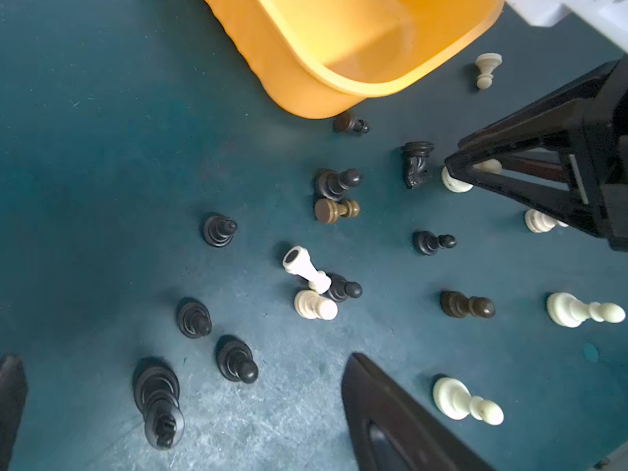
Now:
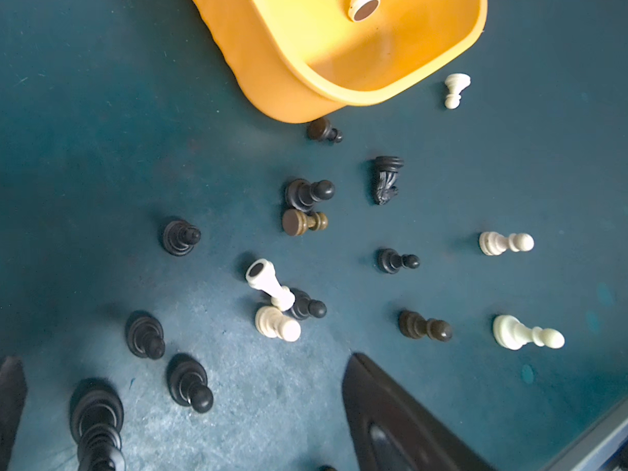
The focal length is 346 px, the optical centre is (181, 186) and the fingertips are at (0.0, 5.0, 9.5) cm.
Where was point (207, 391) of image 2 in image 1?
[253, 365]
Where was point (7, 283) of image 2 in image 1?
[75, 277]
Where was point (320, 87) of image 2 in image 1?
[336, 83]
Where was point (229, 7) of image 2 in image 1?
[248, 19]
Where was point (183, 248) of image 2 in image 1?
[222, 239]
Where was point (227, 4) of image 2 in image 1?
[246, 16]
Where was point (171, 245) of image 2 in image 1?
[211, 238]
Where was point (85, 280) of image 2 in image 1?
[139, 272]
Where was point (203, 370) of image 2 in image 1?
[248, 349]
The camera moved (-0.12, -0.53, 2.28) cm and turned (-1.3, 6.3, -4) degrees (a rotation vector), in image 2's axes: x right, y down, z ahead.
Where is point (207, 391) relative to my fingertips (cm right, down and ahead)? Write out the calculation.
Match in image 1: (253, 365)
Lens distortion: small
With the camera's turn undone = (253, 365) rotated by (1.3, -6.3, 4) degrees = (202, 356)
Disparity in y = 356 - 391 = -35 px
Pixels from centre = 356 - 186 = 170 px
Depth = (focal length × move down - pixels from centre × move ahead) / disparity = (346 × (-0.53) - 170 × 2.28) / (-35) = (-183.38 - 387.6) / (-35) = -570.98 / (-35) = 16.3 cm
Right of the camera ≈ 1.2 cm
Down from the camera ≈ 9.0 cm
From the fingertips = (right, down, depth) - fingertips = (1.2, 9.0, 16.3) - (0.0, 5.0, 9.5) = (1.2, 4.0, 6.8) cm
Would closing now pinch that exact spot? no
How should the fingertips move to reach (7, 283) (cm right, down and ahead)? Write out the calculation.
Match in image 1: (75, 277)
Lens distortion: small
With the camera's turn undone = (75, 277) rotated by (1.3, -6.3, 4) degrees = (26, 263)
Disparity in y = 263 - 283 = -20 px
Pixels from centre = 263 - 186 = 77 px
Depth = (focal length × move down - pixels from centre × move ahead) / disparity = (346 × (-0.53) - 77 × 2.28) / (-20) = (-183.38 - 175.56) / (-20) = -358.94 / (-20) = 17.9 cm
Right of the camera ≈ -9.0 cm
Down from the camera ≈ 4.7 cm
From the fingertips = (right, down, depth) - fingertips = (-9.0, 4.7, 17.9) - (0.0, 5.0, 9.5) = (-9.0, -0.3, 8.4) cm
Would closing now pinch that exact spot? no
